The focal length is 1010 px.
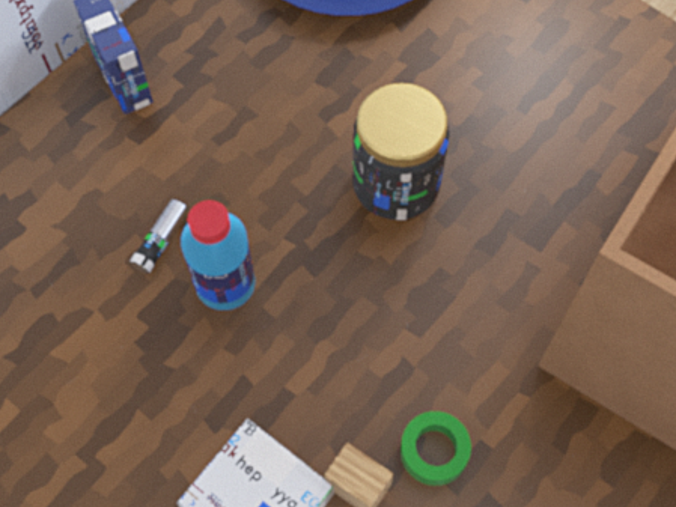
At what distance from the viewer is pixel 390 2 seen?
0.95m

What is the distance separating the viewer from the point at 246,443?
767 mm

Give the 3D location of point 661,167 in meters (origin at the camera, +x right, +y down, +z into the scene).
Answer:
(0.207, -0.055, 0.645)

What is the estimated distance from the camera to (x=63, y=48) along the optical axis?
3.095ft

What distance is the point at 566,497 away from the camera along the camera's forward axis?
0.78m

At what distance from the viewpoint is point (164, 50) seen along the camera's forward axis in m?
0.95

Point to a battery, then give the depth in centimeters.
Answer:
[158, 236], 85.0 centimeters

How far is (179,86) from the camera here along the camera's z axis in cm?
93.4

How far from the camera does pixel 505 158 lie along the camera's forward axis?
0.90 metres

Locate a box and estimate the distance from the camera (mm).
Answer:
[256, 498], 750 mm

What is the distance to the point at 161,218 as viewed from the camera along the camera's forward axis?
33.77 inches
